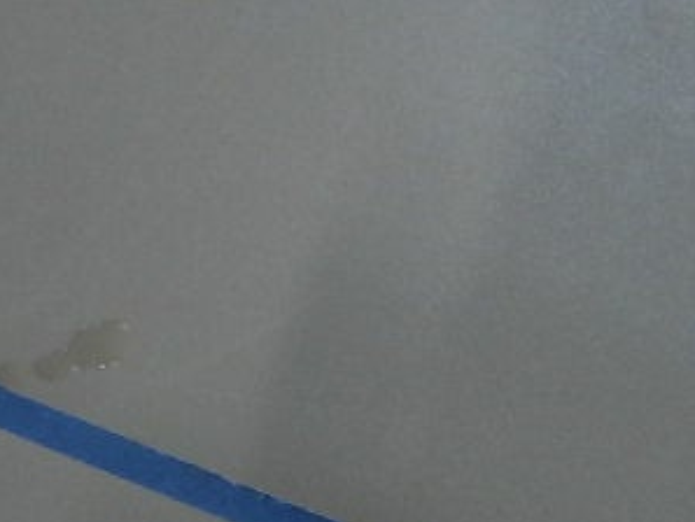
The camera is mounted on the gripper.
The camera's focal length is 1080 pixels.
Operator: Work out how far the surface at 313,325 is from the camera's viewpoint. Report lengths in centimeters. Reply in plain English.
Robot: From the viewpoint of this photo, the surface at 313,325 is 28 cm away.
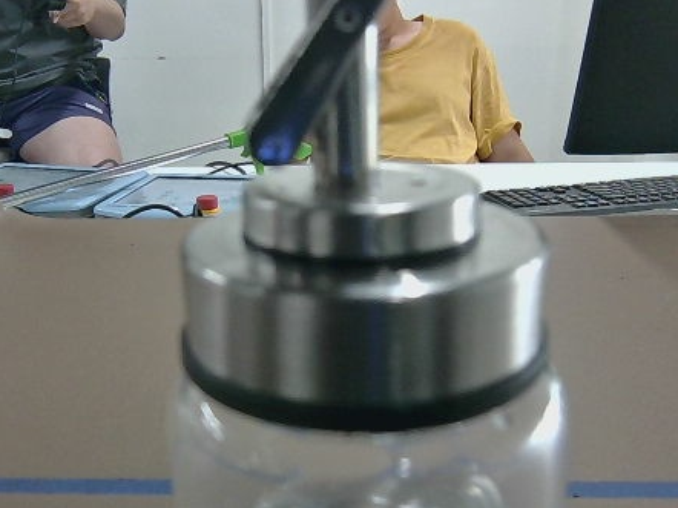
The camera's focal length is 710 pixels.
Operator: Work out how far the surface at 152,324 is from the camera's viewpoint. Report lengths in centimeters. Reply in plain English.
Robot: From the viewpoint of this photo, the surface at 152,324 is 46 cm away.
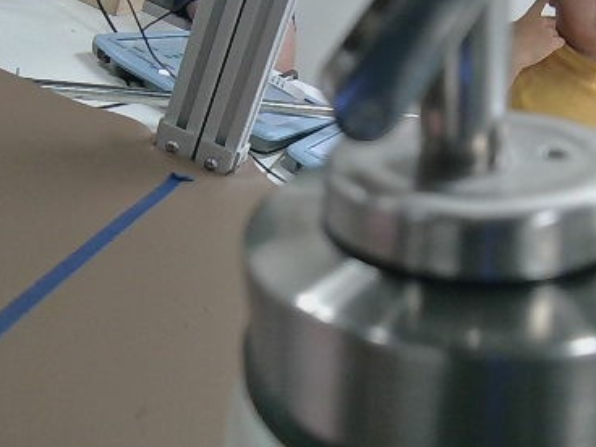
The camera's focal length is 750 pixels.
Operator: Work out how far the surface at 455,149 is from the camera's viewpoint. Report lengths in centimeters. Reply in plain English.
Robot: From the viewpoint of this photo, the surface at 455,149 is 20 cm away.
